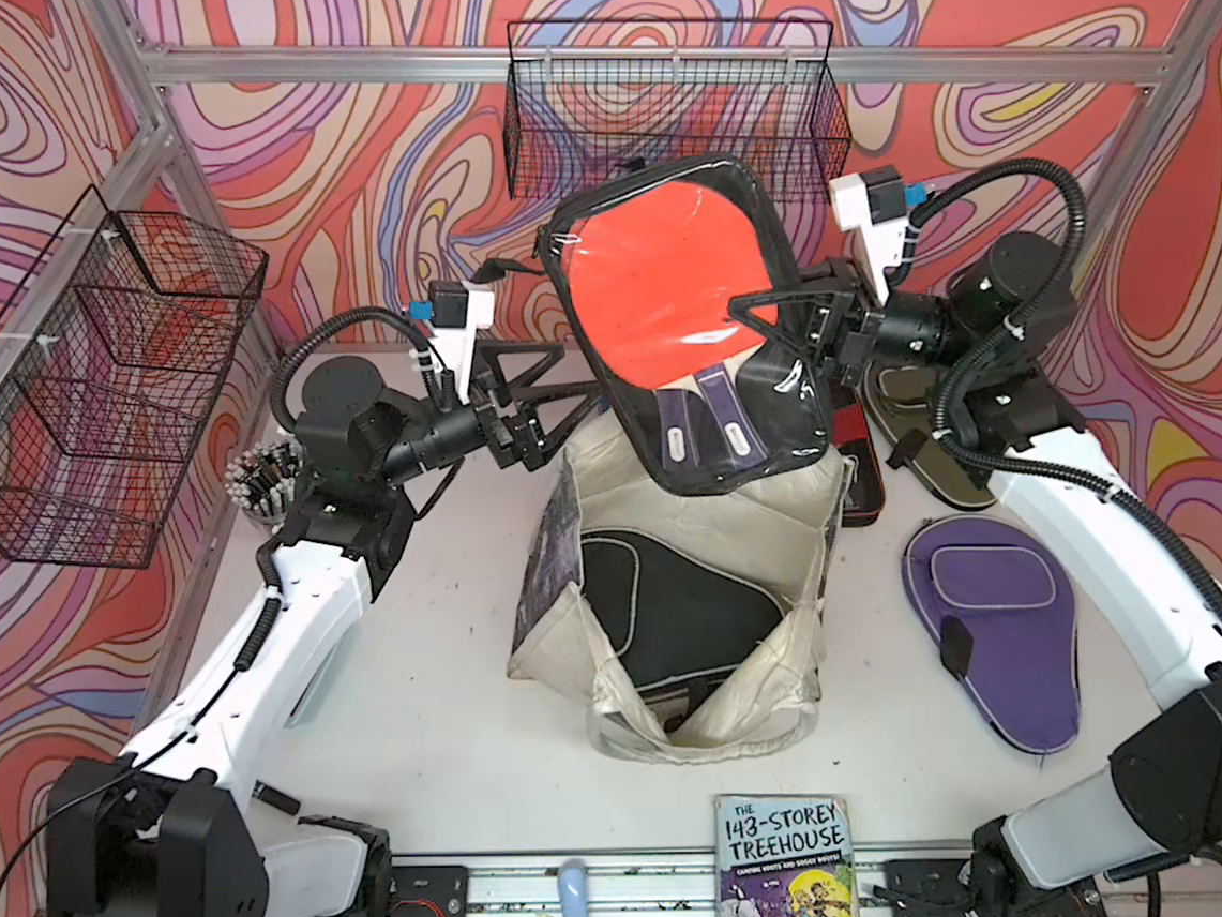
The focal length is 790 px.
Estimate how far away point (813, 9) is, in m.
0.895
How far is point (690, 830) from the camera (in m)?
0.795
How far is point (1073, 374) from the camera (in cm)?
114.0
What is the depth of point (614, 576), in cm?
89.1
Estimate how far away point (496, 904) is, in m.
0.760
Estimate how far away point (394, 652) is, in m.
0.898
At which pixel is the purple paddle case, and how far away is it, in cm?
(997, 610), 91.8 cm
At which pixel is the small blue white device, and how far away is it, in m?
(573, 874), 0.733 m
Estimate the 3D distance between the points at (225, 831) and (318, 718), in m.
0.489
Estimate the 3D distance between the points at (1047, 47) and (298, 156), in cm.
92.1
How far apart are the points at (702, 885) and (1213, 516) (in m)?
0.676
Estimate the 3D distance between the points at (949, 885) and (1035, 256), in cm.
60.3
